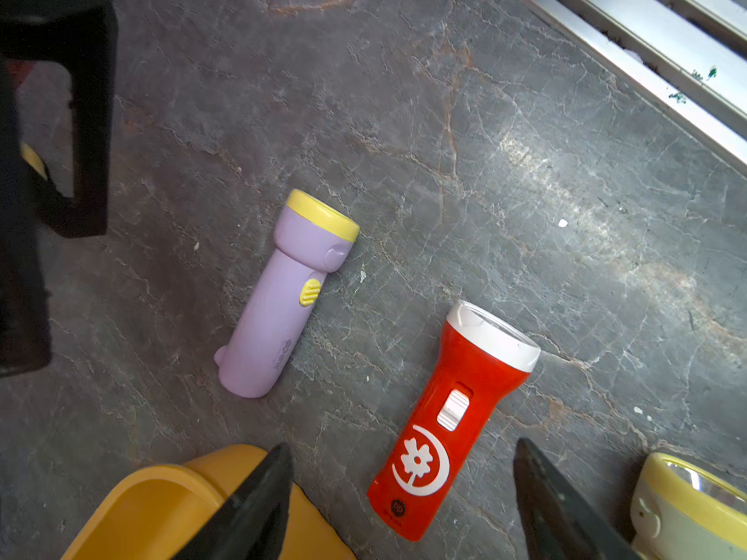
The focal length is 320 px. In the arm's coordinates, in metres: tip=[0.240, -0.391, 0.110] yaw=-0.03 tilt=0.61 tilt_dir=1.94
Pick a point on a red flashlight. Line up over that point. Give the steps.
Red flashlight: at (489, 356)
Going straight down, the gripper lands at: (438, 396)
Offset right in the picture ≈ 0.025 m
Offset up in the picture ≈ 0.020 m
Picture right, in the arm's axes = (cos(yaw), sin(yaw)) = (cos(-0.03), sin(-0.03)) = (1.000, -0.030)
Picture up, in the arm's axes = (-sin(yaw), cos(yaw)) = (0.030, 1.000)
Move = offset right · picture right + offset up · picture up = 0.025 · (1.000, -0.030) + 0.020 · (0.030, 1.000) = (0.026, 0.019) m
New position = tip + move = (0.240, -0.391) + (0.026, 0.019) = (0.266, -0.372) m
Distance to move = √(0.026² + 0.019²) = 0.032 m
Lined up to begin with (within 0.02 m)? 0.032 ≥ 0.02, so no
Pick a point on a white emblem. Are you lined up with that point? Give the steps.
White emblem: at (417, 458)
Going straight down, the gripper lands at: (438, 396)
Offset right in the picture ≈ -0.012 m
Offset up in the picture ≈ -0.031 m
Picture right, in the arm's axes = (cos(yaw), sin(yaw)) = (cos(-0.03), sin(-0.03)) = (1.000, -0.030)
Picture up, in the arm's axes = (-sin(yaw), cos(yaw)) = (0.030, 1.000)
Move = offset right · picture right + offset up · picture up = -0.012 · (1.000, -0.030) + (-0.031) · (0.030, 1.000) = (-0.013, -0.031) m
New position = tip + move = (0.240, -0.391) + (-0.013, -0.031) = (0.227, -0.422) m
Distance to move = √((-0.013)² + (-0.031)²) = 0.034 m
Lined up (within 0.02 m)? 0.034 ≥ 0.02, so no
